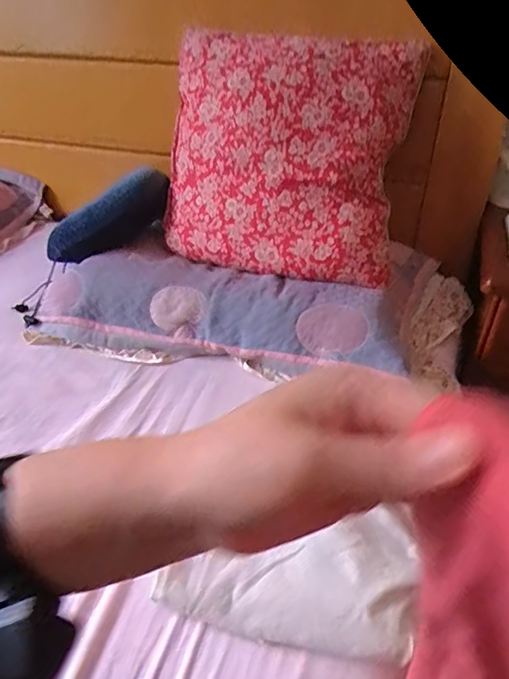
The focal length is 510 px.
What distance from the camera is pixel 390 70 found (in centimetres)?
86.1

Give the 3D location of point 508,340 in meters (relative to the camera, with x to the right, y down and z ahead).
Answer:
(0.421, 0.002, 0.836)

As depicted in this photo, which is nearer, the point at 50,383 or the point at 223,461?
the point at 223,461

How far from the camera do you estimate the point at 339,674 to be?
19.28 inches

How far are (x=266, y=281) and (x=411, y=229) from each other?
0.339 meters

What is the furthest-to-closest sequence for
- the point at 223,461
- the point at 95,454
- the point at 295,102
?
1. the point at 295,102
2. the point at 95,454
3. the point at 223,461

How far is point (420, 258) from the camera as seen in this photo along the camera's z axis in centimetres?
103.2

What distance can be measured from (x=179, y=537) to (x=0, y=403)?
74.3 cm

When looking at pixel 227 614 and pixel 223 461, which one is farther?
pixel 227 614

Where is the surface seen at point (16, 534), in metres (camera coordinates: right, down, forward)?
(-0.106, 0.087, 0.226)

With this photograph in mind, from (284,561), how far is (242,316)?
41.1 centimetres

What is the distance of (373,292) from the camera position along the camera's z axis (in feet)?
2.786

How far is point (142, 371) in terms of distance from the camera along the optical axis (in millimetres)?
878

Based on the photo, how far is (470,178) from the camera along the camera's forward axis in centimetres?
97.5

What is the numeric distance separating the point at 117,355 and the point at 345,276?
0.427 metres

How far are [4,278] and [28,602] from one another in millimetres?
1020

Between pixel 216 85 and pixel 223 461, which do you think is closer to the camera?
pixel 223 461

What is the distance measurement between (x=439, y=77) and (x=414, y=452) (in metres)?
0.913

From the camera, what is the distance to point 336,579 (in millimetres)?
531

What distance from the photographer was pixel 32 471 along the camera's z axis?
240 millimetres

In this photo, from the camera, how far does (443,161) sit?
96.5 cm

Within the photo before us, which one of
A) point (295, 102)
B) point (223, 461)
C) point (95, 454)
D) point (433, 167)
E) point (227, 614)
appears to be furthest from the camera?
point (433, 167)

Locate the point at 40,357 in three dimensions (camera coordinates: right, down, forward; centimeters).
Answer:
(-38.5, 3.2, 90.9)
